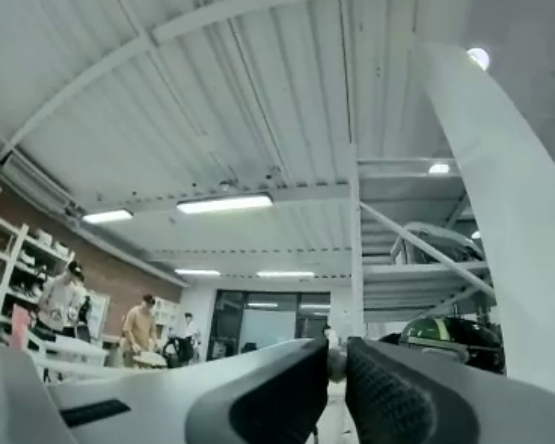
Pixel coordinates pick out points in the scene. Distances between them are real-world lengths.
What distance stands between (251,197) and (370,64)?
1623 millimetres

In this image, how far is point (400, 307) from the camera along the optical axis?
52.17 inches

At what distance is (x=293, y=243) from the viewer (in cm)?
419.1

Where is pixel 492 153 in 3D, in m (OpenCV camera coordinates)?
(0.640, -0.225, 0.485)

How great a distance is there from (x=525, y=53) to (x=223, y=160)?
2911 mm

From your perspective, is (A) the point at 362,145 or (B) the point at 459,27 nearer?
(B) the point at 459,27

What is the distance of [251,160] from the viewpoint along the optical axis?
245.5 centimetres

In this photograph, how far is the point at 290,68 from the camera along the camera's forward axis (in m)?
1.52

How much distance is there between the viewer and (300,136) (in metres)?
2.06

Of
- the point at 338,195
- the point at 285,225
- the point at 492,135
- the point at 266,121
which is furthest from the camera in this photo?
the point at 285,225

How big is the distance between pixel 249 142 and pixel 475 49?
6.771 ft

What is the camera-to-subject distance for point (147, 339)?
10.396 feet

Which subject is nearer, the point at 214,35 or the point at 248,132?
the point at 214,35

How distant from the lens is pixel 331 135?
6.480 feet

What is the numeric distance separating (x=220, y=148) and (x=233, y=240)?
7.763 feet

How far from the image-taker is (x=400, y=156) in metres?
1.99

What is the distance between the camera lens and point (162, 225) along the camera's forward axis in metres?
4.27

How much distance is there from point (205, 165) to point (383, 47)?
211.9 centimetres

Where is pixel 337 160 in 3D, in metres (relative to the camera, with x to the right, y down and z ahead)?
(0.589, -0.632, 2.237)

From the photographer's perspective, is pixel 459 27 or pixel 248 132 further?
pixel 248 132

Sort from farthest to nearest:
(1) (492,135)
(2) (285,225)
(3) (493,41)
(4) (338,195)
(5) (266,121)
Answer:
(2) (285,225)
(4) (338,195)
(5) (266,121)
(3) (493,41)
(1) (492,135)

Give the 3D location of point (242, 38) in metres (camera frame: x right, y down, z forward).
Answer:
(-0.309, -1.248, 1.383)

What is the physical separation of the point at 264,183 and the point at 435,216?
6.623 feet
